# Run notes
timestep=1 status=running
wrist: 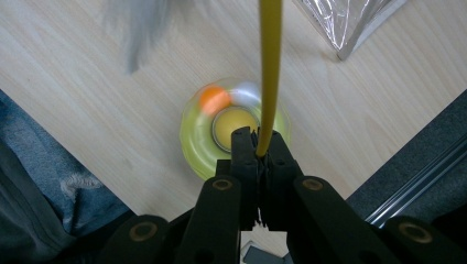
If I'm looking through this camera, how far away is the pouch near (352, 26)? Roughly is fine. About 247 mm
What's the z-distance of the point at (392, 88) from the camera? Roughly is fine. About 263 mm
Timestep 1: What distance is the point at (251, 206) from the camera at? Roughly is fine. About 84 mm
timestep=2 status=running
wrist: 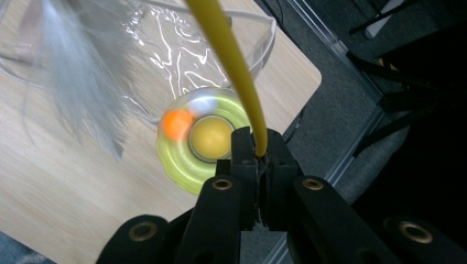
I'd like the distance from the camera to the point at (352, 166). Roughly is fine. About 1343 mm
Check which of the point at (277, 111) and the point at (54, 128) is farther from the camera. The point at (277, 111)
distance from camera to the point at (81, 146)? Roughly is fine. About 404 mm
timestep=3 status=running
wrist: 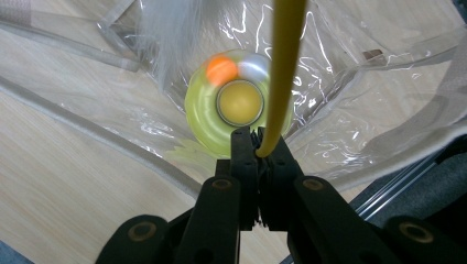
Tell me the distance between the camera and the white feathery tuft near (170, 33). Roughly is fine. About 262 mm
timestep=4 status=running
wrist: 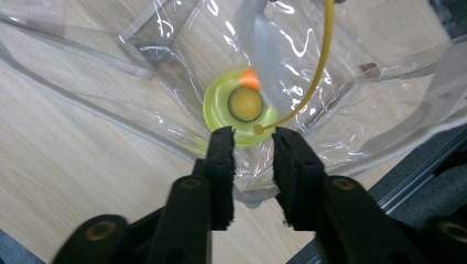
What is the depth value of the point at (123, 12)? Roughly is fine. About 273 mm
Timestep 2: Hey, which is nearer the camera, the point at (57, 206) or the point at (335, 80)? The point at (57, 206)
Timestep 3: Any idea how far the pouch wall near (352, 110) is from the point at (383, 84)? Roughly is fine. About 51 mm
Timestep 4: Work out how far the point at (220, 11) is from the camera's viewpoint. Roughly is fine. About 285 mm
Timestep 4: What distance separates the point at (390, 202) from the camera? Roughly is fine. About 1084 mm
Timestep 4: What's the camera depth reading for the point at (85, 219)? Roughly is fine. About 305 mm
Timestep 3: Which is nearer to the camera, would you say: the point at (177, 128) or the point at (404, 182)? The point at (177, 128)
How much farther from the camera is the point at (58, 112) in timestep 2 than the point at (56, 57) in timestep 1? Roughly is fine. 169 mm
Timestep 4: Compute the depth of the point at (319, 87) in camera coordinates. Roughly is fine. About 313 mm
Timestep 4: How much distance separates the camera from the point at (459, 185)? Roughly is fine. About 1105 mm
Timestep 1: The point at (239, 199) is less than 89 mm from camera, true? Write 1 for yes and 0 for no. 1
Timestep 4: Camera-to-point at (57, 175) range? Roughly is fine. About 293 mm
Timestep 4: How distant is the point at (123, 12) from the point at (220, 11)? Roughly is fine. About 112 mm
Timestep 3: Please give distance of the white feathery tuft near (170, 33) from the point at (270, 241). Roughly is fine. About 294 mm
